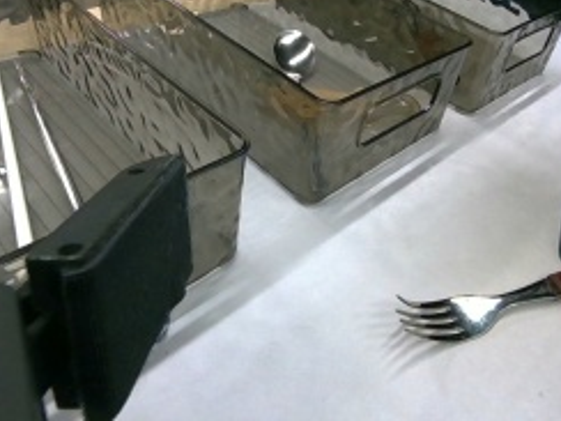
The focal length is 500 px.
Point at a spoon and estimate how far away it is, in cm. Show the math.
Pixel: (293, 47)
Opposite edges: (274, 55), (313, 55)
Apparent size = 313 - 274 = 39 px
Physical size ≈ 3.2 cm
Depth = focal length * physical size / apparent size = 500 * 3.2 / 39 = 41.0 cm
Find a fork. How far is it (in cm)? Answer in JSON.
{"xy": [454, 318], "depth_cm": 25.7}
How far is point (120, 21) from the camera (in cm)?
38.6
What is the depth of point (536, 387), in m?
0.235
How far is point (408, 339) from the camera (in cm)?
24.4
